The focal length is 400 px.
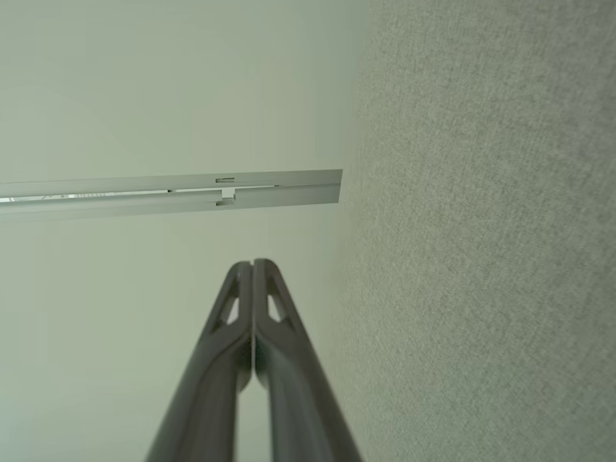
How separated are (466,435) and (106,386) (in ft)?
3.20

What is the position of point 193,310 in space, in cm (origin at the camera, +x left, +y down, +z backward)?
(25.7, 18.1, -86.8)

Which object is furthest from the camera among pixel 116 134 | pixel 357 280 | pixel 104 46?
pixel 116 134

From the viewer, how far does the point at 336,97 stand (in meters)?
0.69

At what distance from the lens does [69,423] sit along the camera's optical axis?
97.9 cm

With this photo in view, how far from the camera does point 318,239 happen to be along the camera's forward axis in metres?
0.84

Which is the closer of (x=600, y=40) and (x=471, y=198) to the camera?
(x=600, y=40)

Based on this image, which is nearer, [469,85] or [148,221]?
[469,85]

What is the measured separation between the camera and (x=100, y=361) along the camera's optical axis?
88.6 cm

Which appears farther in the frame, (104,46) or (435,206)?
(104,46)

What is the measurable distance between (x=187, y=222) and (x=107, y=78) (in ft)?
0.96

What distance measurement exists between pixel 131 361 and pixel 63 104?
0.62 metres

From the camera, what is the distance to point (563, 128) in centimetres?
15.8

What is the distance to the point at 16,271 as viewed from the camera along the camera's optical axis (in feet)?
2.35

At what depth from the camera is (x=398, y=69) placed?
28.1cm

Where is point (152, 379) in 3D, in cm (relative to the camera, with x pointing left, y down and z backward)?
(39.1, 38.1, -95.6)

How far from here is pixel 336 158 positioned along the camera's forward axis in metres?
0.75

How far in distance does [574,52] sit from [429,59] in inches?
3.90

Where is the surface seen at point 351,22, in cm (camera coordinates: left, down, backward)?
(-6.5, -32.1, -63.7)

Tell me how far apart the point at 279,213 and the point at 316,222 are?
8.1 centimetres

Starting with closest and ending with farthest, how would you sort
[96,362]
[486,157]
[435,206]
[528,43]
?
[528,43] < [486,157] < [435,206] < [96,362]

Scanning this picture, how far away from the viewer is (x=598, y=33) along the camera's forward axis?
0.14 meters

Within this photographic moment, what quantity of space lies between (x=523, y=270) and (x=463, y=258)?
39 mm
